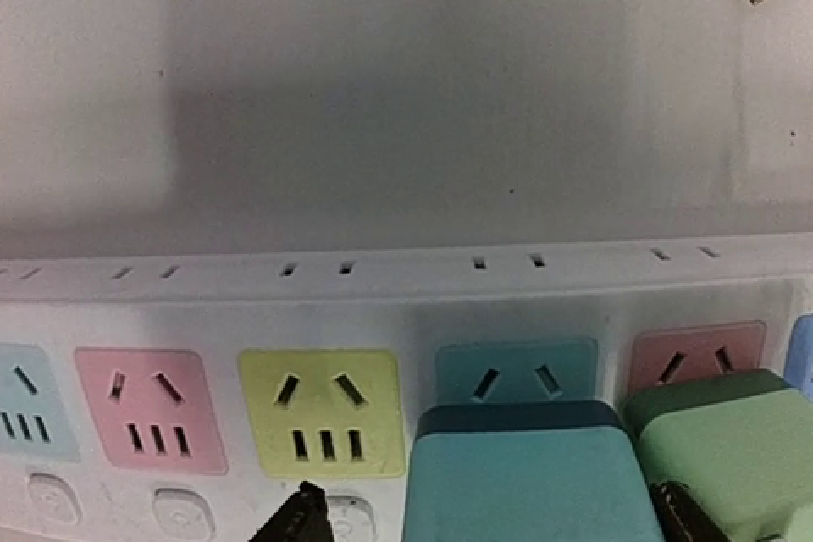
**To move the green adapter toward the middle of the image, do I slide it right or left? Return JSON.**
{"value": "left"}

**Is the power strip the wrong answer to 'which is more to the right in this image, the power strip or the green adapter?'
Return JSON.**
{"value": "yes"}

**Which side of the frame, left or right, is free of the power strip? Return JSON.**
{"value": "right"}

